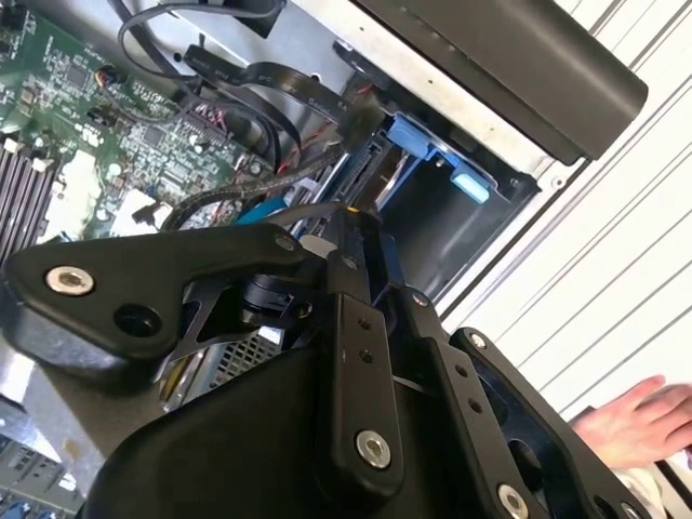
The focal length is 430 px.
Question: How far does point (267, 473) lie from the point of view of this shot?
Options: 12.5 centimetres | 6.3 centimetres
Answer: 6.3 centimetres

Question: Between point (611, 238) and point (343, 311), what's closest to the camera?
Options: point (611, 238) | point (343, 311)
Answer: point (343, 311)

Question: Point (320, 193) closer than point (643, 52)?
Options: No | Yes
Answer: Yes

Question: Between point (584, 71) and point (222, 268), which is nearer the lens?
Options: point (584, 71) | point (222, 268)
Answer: point (222, 268)

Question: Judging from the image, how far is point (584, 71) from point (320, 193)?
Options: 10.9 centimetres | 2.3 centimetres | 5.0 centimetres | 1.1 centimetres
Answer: 10.9 centimetres

